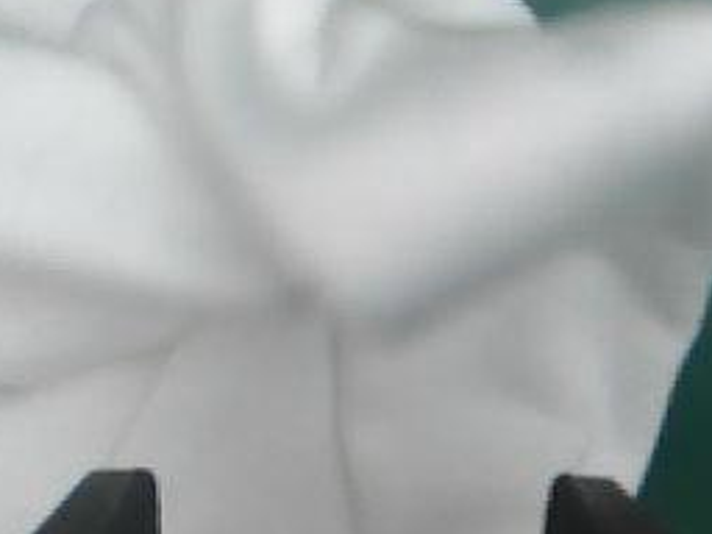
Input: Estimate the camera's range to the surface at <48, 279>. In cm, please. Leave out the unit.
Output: 18.1
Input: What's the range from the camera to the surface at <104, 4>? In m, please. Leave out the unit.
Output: 0.185
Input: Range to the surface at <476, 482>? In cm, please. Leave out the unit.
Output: 18.3
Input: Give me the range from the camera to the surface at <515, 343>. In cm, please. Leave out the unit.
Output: 18.1
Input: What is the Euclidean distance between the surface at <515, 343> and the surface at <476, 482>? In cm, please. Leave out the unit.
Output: 1.9
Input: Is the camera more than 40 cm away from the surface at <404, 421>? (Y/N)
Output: N
